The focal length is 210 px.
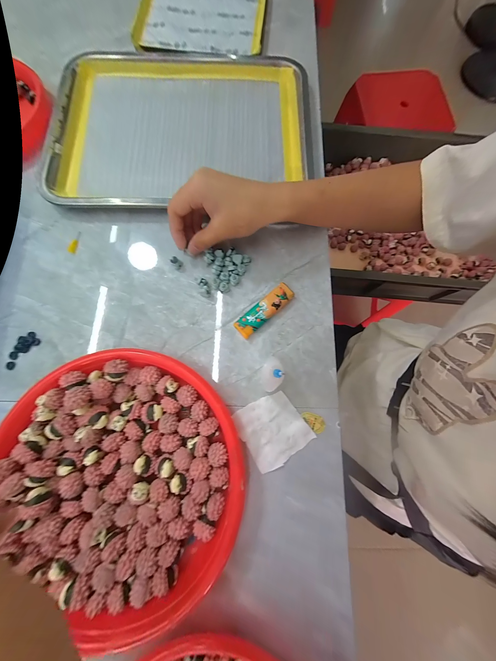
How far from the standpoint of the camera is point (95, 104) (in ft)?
1.00

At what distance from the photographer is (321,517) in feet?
0.69

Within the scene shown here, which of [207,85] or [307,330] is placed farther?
[207,85]

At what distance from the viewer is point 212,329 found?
9.83 inches

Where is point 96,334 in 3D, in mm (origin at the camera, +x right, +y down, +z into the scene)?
(-175, 5, 247)

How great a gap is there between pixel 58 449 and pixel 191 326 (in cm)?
17.4

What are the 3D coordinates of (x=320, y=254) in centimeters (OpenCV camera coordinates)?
(9.2, -9.7, 27.1)

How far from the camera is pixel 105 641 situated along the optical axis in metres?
0.17

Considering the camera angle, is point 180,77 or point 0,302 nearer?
point 0,302

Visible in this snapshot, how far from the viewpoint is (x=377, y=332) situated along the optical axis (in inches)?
15.64

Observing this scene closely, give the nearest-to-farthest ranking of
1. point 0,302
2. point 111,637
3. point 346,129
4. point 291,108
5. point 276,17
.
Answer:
point 111,637 < point 0,302 < point 291,108 < point 276,17 < point 346,129

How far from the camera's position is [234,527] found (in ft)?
0.62

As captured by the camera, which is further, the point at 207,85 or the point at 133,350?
the point at 207,85

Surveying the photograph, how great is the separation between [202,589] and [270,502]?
8.2 centimetres

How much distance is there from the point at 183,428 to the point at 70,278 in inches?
9.02

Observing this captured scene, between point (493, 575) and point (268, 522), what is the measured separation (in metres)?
0.16

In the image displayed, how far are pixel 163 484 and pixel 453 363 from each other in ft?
0.97

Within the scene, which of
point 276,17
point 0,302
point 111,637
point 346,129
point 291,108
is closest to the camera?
point 111,637

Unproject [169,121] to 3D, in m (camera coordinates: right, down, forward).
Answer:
(-0.115, -0.306, 0.313)

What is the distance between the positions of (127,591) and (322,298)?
1.119 ft

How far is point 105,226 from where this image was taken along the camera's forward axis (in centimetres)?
27.8

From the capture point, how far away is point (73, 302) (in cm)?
25.6

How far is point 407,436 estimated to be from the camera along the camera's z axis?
0.789 ft
